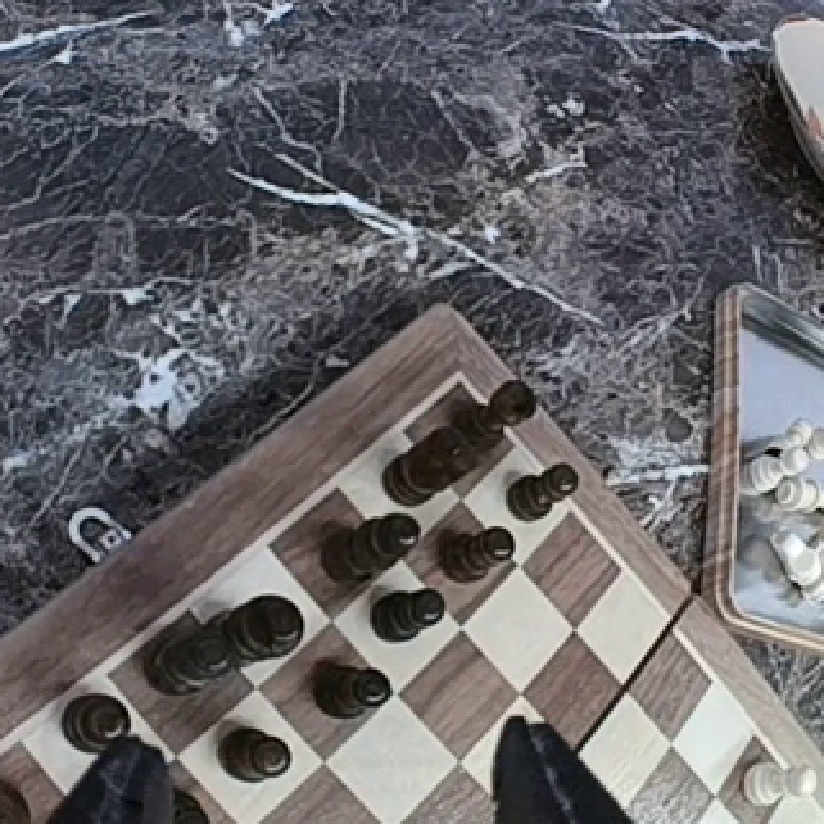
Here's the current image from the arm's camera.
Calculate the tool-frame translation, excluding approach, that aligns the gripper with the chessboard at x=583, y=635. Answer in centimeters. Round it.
right by 9, then down by 12

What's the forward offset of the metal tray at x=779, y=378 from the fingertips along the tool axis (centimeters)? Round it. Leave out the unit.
28

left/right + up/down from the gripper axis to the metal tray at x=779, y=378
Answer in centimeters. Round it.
right by 23, then down by 11

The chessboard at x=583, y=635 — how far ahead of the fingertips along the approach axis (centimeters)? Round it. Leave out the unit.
14

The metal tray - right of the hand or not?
Yes

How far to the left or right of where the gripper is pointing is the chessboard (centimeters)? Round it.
right by 9

